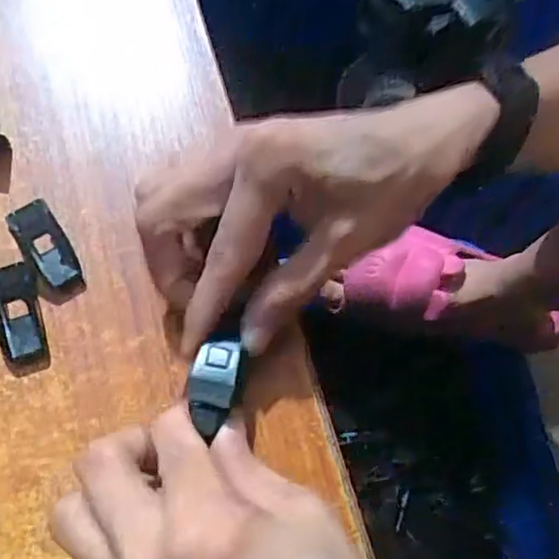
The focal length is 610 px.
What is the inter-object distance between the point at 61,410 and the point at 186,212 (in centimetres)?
9.2

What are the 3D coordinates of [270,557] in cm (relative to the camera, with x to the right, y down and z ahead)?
(-0.2, 7.4, 15.7)

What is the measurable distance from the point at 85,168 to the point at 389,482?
0.450 metres

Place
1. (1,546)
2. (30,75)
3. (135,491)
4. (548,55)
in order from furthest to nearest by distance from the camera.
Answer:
(548,55)
(30,75)
(1,546)
(135,491)

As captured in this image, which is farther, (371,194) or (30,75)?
(30,75)

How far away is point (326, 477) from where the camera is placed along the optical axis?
0.751 ft

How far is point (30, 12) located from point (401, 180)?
21.4 centimetres

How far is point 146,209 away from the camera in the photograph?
0.749 ft

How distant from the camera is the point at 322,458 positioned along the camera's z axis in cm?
23.2

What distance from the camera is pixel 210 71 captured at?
299mm

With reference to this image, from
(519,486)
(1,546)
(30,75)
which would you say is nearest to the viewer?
(1,546)

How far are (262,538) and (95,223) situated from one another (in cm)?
16.1

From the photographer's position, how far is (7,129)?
0.278 metres

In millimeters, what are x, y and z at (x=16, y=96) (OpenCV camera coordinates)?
(-122, -85, 284)

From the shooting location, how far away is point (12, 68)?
0.958 feet

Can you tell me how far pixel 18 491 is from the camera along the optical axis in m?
0.220

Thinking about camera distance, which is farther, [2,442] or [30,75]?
[30,75]

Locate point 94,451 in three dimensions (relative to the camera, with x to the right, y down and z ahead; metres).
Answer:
(-0.058, 0.054, 0.185)

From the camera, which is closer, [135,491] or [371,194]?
[135,491]

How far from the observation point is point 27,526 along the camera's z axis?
0.216 meters

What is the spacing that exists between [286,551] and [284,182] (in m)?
0.117

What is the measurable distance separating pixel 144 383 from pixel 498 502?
0.465 meters

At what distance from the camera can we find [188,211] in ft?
0.742
